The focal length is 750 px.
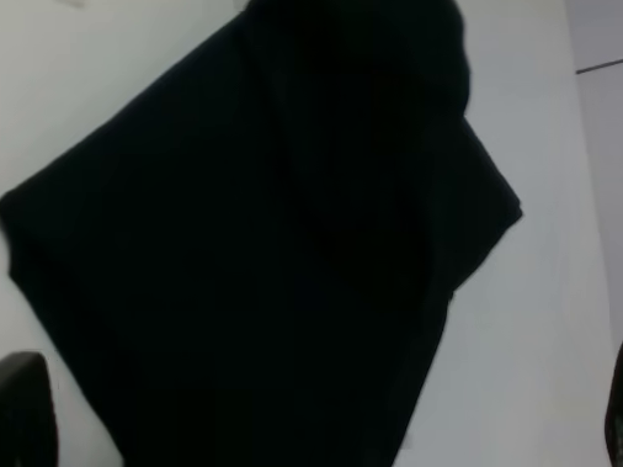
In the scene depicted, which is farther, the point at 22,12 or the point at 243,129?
the point at 243,129

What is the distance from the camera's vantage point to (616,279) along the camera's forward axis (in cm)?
72.1

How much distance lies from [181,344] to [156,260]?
0.033 meters

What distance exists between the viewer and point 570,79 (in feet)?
2.259

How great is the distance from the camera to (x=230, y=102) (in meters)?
0.320

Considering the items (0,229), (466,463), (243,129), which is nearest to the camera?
(0,229)

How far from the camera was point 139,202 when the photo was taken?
0.906ft

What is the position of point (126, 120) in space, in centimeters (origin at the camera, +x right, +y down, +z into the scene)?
(-6.9, -4.2, 27.7)

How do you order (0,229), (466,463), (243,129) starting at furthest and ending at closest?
(466,463)
(243,129)
(0,229)

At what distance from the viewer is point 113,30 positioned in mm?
283

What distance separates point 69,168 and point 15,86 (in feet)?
0.104

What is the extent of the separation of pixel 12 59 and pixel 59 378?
0.107m

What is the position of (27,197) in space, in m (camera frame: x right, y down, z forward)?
(-0.092, -0.012, 0.243)

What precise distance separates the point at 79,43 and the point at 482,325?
1.070ft

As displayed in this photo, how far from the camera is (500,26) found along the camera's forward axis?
578 millimetres

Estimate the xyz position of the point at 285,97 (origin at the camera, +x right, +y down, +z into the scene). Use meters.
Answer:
(-0.012, -0.063, 0.344)

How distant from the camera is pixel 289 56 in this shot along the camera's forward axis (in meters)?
0.352

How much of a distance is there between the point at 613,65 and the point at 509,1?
8.35 inches

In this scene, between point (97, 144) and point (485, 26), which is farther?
point (485, 26)

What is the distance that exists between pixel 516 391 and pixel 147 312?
1.097 feet

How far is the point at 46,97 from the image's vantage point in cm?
25.6

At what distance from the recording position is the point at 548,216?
607 mm
